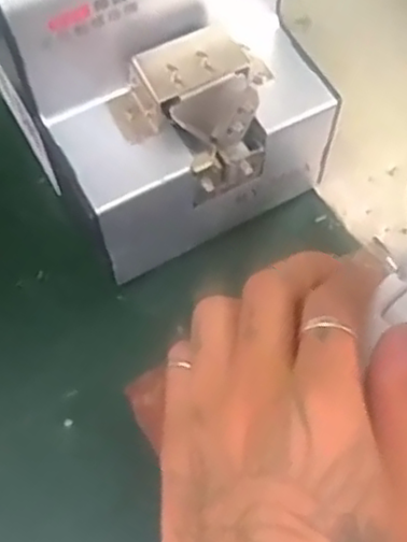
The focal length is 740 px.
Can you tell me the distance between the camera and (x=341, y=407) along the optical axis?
0.244 m

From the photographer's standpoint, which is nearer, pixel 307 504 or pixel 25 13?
pixel 307 504

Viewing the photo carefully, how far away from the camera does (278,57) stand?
0.347m

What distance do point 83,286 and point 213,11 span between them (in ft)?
0.487

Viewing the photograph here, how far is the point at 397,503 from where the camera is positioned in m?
0.243

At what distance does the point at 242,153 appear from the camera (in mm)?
329

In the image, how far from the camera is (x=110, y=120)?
1.061 ft

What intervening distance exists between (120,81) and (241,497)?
18.8 centimetres

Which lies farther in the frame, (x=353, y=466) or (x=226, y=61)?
(x=226, y=61)

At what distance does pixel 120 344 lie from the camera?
0.366 m

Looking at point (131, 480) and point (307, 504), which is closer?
point (307, 504)

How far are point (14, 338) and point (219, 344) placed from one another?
0.441 ft

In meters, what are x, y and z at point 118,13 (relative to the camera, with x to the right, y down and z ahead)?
(-0.033, -0.103, 0.295)

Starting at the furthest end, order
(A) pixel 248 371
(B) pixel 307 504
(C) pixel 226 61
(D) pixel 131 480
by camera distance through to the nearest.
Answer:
1. (D) pixel 131 480
2. (C) pixel 226 61
3. (A) pixel 248 371
4. (B) pixel 307 504

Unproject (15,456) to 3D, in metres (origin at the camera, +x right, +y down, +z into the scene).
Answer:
(-0.085, 0.084, 0.343)

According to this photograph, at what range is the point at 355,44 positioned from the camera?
445 millimetres

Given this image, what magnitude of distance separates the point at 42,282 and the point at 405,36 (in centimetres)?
26.7

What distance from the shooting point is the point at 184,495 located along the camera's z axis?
26.7 cm

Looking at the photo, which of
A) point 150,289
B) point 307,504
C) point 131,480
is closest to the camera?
point 307,504

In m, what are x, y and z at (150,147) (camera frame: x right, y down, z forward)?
(-0.023, -0.054, 0.321)

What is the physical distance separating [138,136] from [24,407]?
13.8cm

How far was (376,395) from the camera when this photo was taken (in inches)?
10.43

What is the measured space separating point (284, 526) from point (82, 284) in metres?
0.182
